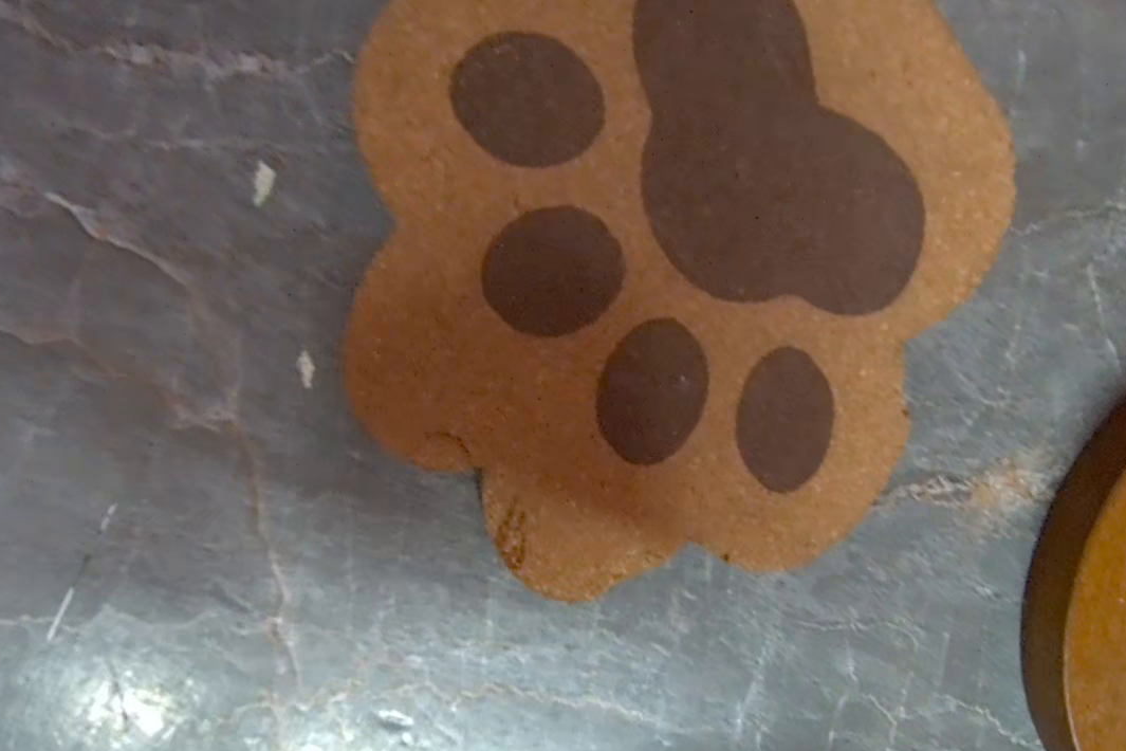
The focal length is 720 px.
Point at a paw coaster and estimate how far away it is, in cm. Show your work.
Location: (680, 250)
Edges: (361, 420), (957, 45)
Size in the image = sqrt((957 - 361)^2 + (420 - 45)^2) = 704 px
Real size ≈ 12.5 cm
Distance = focal length * real size / size in the image = 720 * 12.5 / 704 = 12.8 cm
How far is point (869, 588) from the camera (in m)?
0.15
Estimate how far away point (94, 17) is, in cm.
11.2
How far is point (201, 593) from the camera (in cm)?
12.7
